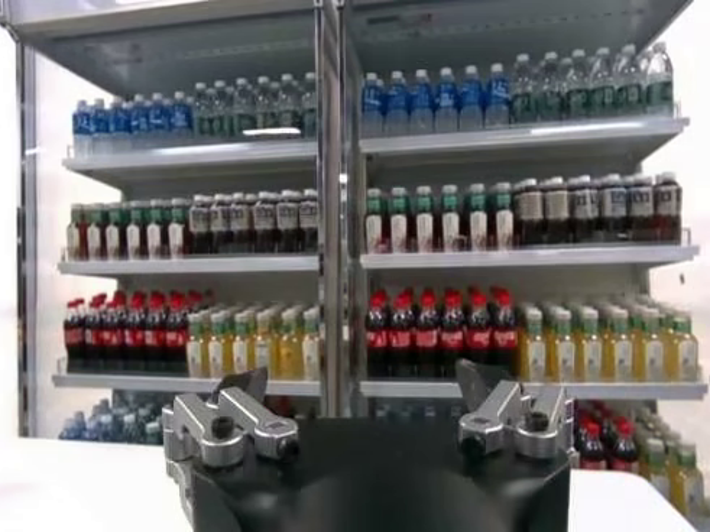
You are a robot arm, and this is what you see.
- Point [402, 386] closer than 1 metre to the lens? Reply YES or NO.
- NO.
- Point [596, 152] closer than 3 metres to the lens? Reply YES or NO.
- YES.
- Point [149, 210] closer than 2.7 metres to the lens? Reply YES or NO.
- YES.
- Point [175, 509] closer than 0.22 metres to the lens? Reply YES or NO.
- NO.
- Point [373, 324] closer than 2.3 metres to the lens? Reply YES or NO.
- YES.
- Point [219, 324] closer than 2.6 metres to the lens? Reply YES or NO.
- YES.
